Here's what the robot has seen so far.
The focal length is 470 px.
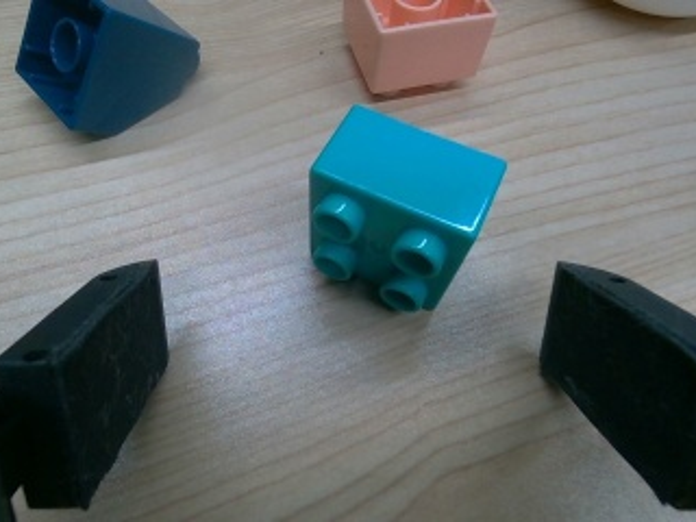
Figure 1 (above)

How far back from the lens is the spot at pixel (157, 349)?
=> Approximately 8.6 cm.
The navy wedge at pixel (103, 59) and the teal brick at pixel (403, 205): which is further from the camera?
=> The navy wedge is the more distant one.
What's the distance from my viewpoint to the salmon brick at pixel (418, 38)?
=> About 12.2 cm from the camera.
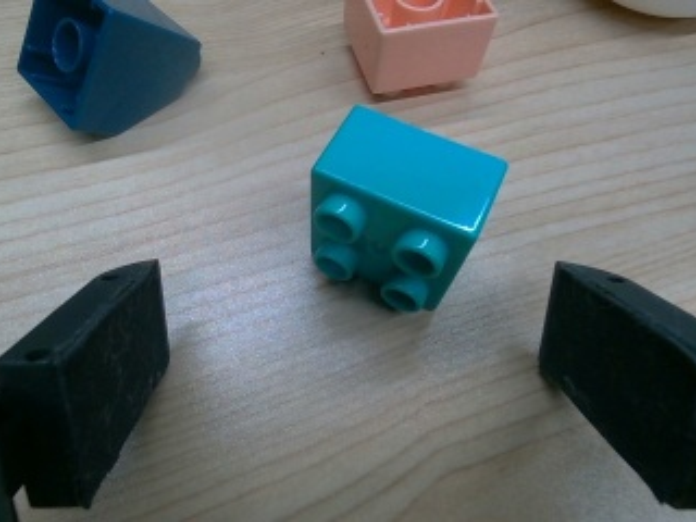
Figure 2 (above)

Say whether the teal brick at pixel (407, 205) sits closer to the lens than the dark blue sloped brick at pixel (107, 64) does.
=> yes
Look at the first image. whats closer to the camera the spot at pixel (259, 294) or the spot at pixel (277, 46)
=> The spot at pixel (259, 294) is nearer.
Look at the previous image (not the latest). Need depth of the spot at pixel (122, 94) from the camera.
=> Its depth is about 12.0 cm.
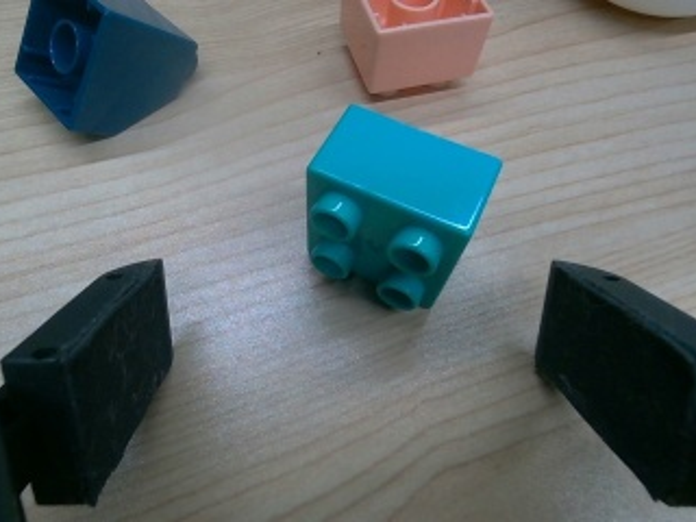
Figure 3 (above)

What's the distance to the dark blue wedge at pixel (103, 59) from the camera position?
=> About 11.1 cm from the camera.
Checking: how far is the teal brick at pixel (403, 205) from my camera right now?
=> Estimated at 8.4 cm.
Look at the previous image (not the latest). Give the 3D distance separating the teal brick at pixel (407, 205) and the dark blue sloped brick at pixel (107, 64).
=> Roughly 8.4 cm.
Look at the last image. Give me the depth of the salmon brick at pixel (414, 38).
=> Looks like 12.2 cm.
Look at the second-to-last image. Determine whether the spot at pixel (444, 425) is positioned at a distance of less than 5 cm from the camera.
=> no
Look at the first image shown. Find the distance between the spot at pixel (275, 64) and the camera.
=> The camera is 14.4 cm from the spot at pixel (275, 64).
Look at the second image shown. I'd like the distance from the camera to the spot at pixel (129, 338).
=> The camera is 7.1 cm from the spot at pixel (129, 338).
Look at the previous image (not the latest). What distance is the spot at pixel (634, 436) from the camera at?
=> 7.1 cm or so.
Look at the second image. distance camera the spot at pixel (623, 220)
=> About 12.5 cm from the camera.
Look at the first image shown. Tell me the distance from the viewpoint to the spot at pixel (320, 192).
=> Its depth is about 8.9 cm.
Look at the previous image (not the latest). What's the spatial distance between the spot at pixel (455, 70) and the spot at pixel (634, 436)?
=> Around 10.2 cm, point to point.
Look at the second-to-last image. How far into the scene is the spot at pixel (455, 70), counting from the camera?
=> The spot at pixel (455, 70) sits about 13.6 cm away.
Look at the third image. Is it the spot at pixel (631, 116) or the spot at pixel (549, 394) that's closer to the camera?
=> The closer one is the spot at pixel (549, 394).
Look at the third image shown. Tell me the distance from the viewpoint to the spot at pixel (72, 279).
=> Looks like 10.7 cm.
